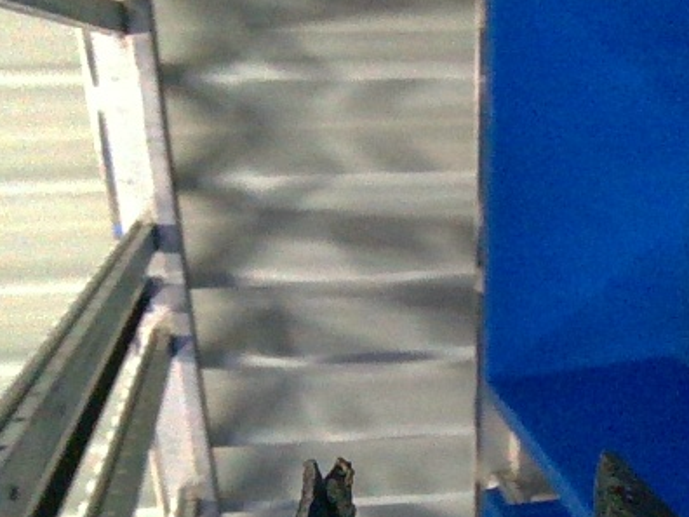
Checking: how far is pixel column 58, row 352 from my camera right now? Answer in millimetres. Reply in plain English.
The z-distance from the camera to pixel column 58, row 352 is 593 mm.

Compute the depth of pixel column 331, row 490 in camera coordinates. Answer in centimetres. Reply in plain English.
From the lens, pixel column 331, row 490 is about 8.3 cm away.

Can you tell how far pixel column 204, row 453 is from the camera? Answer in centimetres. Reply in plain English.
In camera coordinates, pixel column 204, row 453 has a depth of 130.7 cm.

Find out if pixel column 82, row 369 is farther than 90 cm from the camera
no

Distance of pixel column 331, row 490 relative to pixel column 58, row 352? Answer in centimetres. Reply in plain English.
A straight line from pixel column 58, row 352 to pixel column 331, row 490 would be 56.3 cm long.

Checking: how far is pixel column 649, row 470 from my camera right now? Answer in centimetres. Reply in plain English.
From the lens, pixel column 649, row 470 is about 41.5 cm away.

